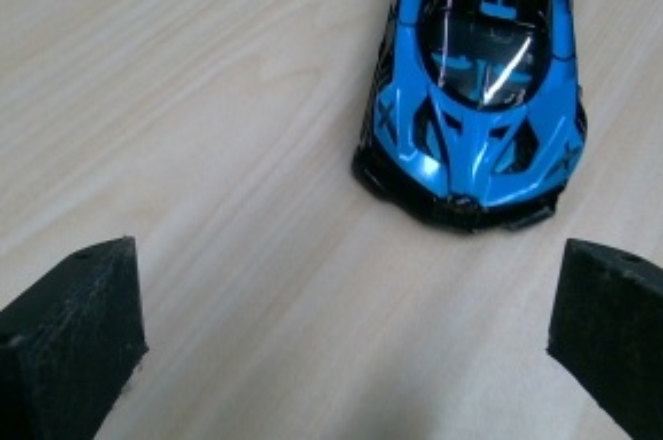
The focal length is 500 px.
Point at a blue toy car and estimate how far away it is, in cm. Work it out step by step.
Pixel: (473, 134)
Edge pixels: (372, 92), (579, 92)
Span in pixels = 579 - 372 = 207 px
True span ≈ 6.6 cm
Distance = focal length * true span / span in pixels = 500 * 6.6 / 207 = 15.9 cm
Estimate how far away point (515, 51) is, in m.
0.163
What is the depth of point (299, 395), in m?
0.134
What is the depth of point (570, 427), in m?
0.134
